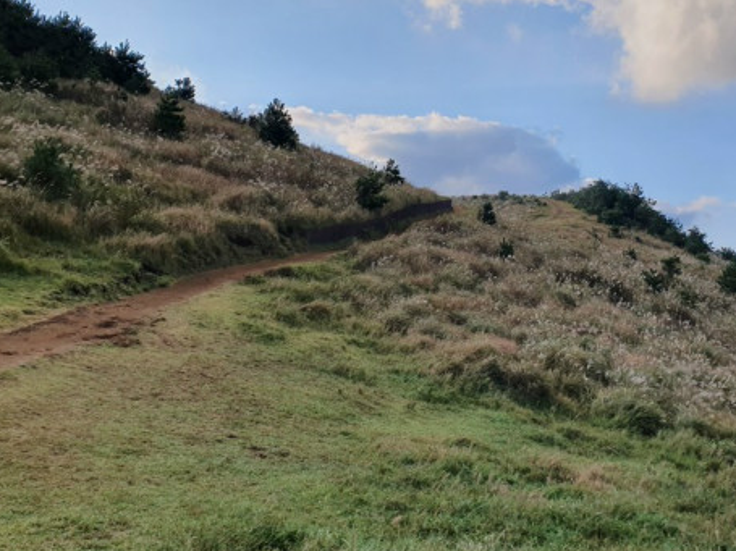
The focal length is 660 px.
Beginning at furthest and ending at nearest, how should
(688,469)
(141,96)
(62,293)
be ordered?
(141,96)
(62,293)
(688,469)

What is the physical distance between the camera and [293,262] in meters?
17.3

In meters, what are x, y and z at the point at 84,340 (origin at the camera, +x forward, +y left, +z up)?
(8.88, 3.83, -0.87)

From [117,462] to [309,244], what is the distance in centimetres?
1479

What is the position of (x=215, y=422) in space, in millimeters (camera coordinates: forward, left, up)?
(7239, 1653, -1584)

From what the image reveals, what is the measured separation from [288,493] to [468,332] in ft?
28.3

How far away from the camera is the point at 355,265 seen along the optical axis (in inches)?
714

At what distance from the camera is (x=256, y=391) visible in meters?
8.51

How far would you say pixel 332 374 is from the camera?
10205mm

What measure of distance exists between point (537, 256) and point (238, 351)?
17.4m

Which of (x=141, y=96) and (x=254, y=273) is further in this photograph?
(x=141, y=96)

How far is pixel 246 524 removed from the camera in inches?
187

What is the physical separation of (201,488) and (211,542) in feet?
3.99

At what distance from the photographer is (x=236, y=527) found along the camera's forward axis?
183 inches

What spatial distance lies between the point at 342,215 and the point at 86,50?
1936 cm

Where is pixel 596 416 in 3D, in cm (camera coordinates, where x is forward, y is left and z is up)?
(1069, -357, -218)

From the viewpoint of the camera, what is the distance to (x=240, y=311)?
12.0 metres

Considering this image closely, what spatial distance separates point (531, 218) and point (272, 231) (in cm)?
2880

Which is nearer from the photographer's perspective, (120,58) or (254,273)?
(254,273)

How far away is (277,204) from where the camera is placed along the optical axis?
2103 centimetres

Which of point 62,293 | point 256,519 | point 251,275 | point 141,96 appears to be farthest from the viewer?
point 141,96

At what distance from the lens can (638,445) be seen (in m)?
9.82

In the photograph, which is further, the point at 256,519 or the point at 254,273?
the point at 254,273
